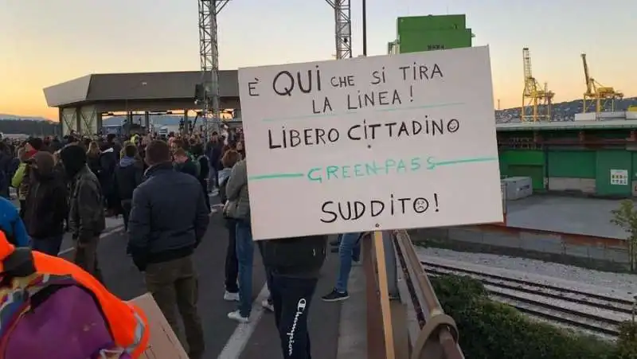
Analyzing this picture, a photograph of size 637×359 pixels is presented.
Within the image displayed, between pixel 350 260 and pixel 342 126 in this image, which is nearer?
pixel 342 126

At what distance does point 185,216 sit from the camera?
438 centimetres

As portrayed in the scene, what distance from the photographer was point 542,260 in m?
27.4

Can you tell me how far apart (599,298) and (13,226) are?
21.0m

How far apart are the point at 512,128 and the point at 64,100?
39179mm

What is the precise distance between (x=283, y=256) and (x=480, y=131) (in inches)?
59.5

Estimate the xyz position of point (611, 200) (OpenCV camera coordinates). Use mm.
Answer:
(19829, 1403, 40219)

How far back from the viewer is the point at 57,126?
60.8 meters

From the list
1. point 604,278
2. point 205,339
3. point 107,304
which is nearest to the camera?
point 107,304

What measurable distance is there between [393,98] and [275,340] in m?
2.98

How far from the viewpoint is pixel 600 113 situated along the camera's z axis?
59.0 metres

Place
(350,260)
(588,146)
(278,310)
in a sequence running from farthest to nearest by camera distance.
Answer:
(588,146)
(350,260)
(278,310)

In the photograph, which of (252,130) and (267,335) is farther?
(267,335)

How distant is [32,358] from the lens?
52.1 inches

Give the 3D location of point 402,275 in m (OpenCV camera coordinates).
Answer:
(0.73, 0.84, 5.17)

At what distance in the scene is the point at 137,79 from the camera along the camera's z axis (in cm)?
4847

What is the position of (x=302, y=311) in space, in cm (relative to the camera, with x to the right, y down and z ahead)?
(-11, 89, 398)

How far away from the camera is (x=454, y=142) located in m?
3.24

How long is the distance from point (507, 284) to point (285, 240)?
63.6 ft

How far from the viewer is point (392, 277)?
17.3 ft

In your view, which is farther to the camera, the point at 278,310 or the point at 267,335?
the point at 267,335

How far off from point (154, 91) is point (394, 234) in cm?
4582

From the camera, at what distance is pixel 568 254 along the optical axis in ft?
90.2
